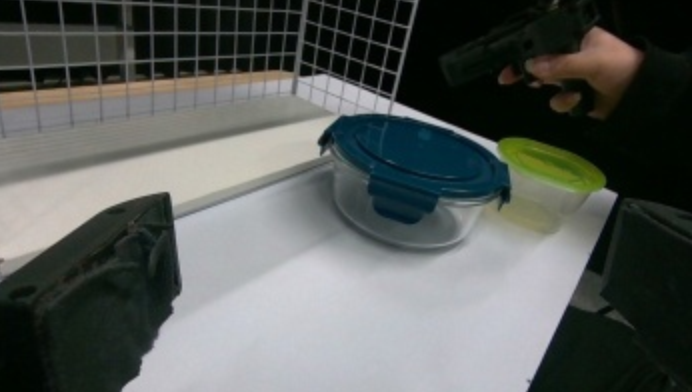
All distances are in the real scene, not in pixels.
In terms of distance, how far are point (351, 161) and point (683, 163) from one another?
1.060 ft

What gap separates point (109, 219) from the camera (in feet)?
0.26

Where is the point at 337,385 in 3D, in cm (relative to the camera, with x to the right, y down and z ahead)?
(-0.5, 9.9, 22.6)

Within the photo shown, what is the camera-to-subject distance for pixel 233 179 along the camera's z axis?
365 mm

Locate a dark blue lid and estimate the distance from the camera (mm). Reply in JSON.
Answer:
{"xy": [413, 161], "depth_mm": 337}

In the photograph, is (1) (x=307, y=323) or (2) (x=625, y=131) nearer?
(1) (x=307, y=323)

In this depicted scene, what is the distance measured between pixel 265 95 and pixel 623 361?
505mm

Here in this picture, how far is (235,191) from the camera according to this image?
1.181 feet

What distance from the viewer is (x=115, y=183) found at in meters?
0.32

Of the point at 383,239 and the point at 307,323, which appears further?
the point at 383,239

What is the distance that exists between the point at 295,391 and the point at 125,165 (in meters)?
0.23

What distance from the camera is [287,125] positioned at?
19.27 inches

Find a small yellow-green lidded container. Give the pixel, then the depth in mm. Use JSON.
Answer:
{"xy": [547, 161], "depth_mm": 433}

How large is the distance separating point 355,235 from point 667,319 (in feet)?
0.93

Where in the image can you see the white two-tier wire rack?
(127, 57)

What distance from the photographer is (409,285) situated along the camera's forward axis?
1.017 ft

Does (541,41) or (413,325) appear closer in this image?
(413,325)

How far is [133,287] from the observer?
73 millimetres

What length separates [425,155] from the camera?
0.35 meters

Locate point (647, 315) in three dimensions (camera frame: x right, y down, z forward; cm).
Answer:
(5.6, 2.2, 7.9)
